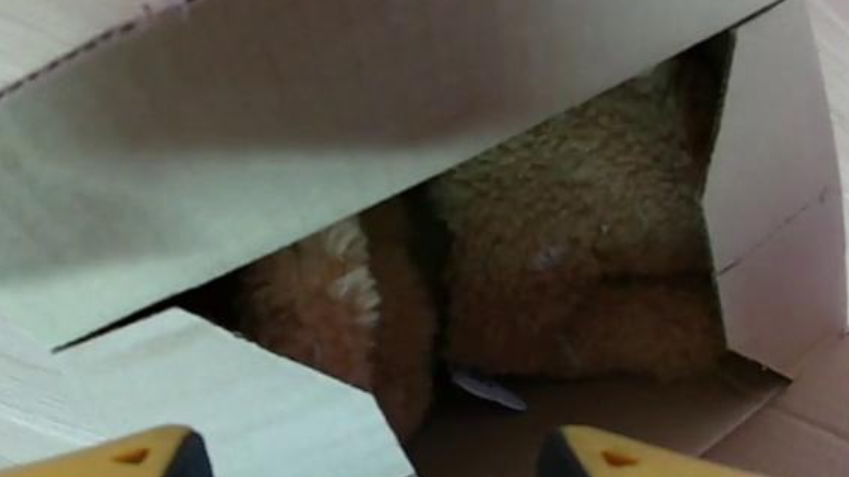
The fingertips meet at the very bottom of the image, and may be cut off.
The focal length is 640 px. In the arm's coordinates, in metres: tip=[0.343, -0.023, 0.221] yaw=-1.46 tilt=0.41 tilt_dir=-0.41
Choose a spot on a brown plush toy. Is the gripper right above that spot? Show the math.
Brown plush toy: pixel (336, 301)
Spot straight below the gripper: (322, 312)
Gap right in the picture ≈ 0.004 m
Gap up in the picture ≈ 0.002 m
Picture right, in the arm's axes = (cos(yaw), sin(yaw)) = (cos(-1.46), sin(-1.46)) = (0.111, -0.994)
Picture up, in the arm's axes = (-sin(yaw), cos(yaw)) = (0.994, 0.111)
Move = gap right × picture right + gap up × picture up = 0.004 × (0.111, -0.994) + 0.002 × (0.994, 0.111) = (0.002, -0.004) m
New position = tip + move = (0.343, -0.023) + (0.002, -0.004) = (0.345, -0.027) m
Distance to move = √(0.002² + (-0.004)²) = 0.004 m
Lined up (within 0.02 m)? 0.004 < 0.02, so yes
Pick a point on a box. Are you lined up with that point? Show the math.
Box: pixel (240, 118)
Spot straight below the gripper: (322, 312)
Gap right in the picture ≈ -0.019 m
Gap up in the picture ≈ 0.051 m
Picture right, in the arm's axes = (cos(yaw), sin(yaw)) = (cos(-1.46), sin(-1.46)) = (0.111, -0.994)
Picture up, in the arm's axes = (-sin(yaw), cos(yaw)) = (0.994, 0.111)
Move = gap right × picture right + gap up × picture up = -0.019 × (0.111, -0.994) + 0.051 × (0.994, 0.111) = (0.049, 0.025) m
New position = tip + move = (0.343, -0.023) + (0.049, 0.025) = (0.392, 0.002) m
Distance to move = √(0.049² + 0.025²) = 0.055 m
Lined up (within 0.02 m)? 0.055 ≥ 0.02, so no
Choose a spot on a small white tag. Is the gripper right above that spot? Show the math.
Small white tag: pixel (482, 387)
Spot straight below the gripper: (322, 312)
Gap right in the picture ≈ 0.071 m
Gap up in the picture ≈ -0.062 m
Picture right, in the arm's axes = (cos(yaw), sin(yaw)) = (cos(-1.46), sin(-1.46)) = (0.111, -0.994)
Picture up, in the arm's axes = (-sin(yaw), cos(yaw)) = (0.994, 0.111)
Move = gap right × picture right + gap up × picture up = 0.071 × (0.111, -0.994) + (-0.062) × (0.994, 0.111) = (-0.054, -0.077) m
New position = tip + move = (0.343, -0.023) + (-0.054, -0.077) = (0.289, -0.100) m
Distance to move = √((-0.054)² + (-0.077)²) = 0.094 m
Lined up (within 0.02 m)? 0.094 ≥ 0.02, so no
